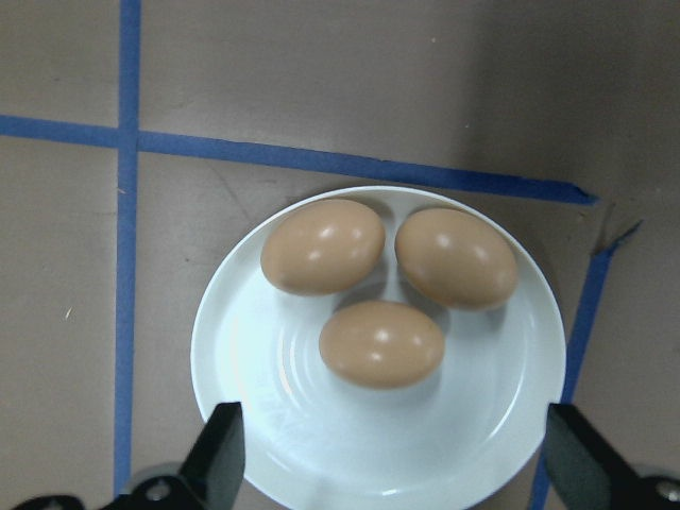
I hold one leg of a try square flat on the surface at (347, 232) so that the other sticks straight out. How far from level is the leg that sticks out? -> 70°
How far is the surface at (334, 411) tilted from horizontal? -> 2°
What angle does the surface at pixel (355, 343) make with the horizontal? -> 18°
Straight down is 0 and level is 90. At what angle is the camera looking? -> 14°
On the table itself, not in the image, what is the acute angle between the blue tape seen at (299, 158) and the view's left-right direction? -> 7°
